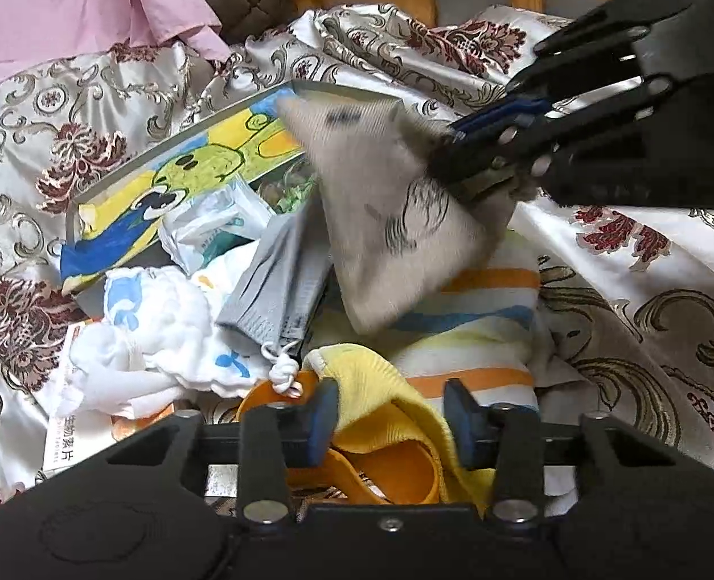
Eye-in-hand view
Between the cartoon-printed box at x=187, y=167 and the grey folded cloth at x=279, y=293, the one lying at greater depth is the cartoon-printed box.
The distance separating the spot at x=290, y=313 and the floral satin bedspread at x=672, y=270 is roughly 222 millimetres.
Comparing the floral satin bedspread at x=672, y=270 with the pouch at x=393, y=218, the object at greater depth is the floral satin bedspread.
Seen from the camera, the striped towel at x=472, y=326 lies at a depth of 197 millimetres.
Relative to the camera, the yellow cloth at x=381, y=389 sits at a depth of 145 millimetres.
